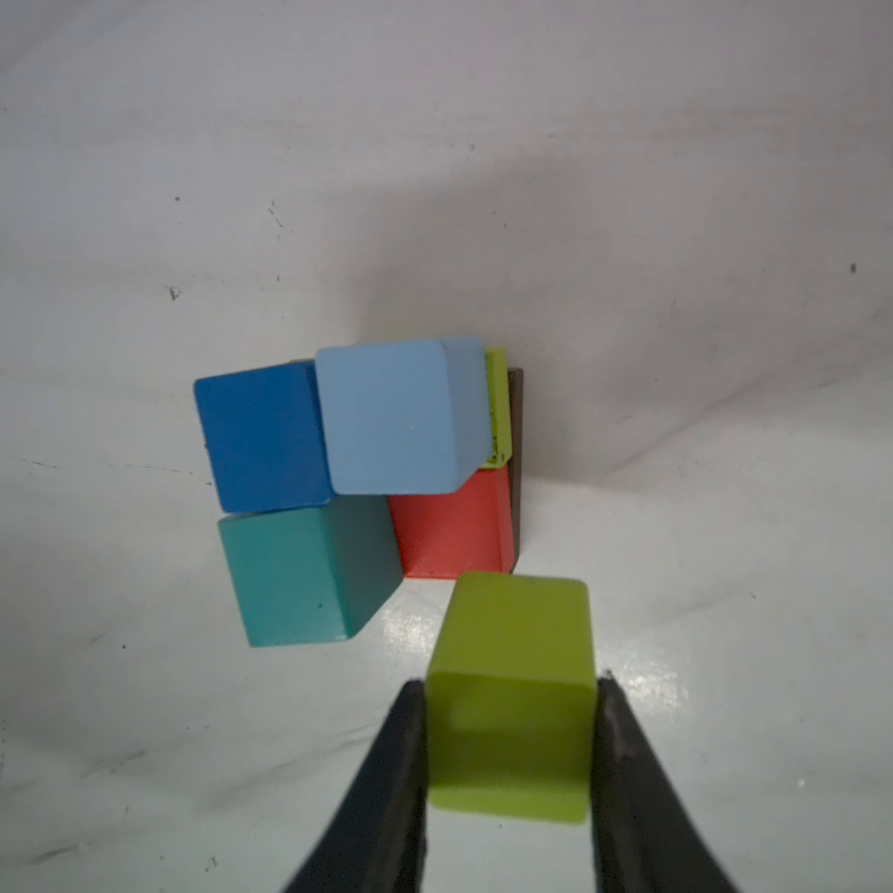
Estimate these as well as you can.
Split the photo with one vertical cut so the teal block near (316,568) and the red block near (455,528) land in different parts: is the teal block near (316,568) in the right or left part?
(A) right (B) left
B
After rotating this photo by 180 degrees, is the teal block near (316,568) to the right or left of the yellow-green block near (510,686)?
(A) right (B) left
A
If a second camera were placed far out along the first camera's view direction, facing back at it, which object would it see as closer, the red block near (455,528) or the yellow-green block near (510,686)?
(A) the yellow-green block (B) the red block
B
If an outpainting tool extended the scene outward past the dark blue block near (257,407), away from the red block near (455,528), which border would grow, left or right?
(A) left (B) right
A
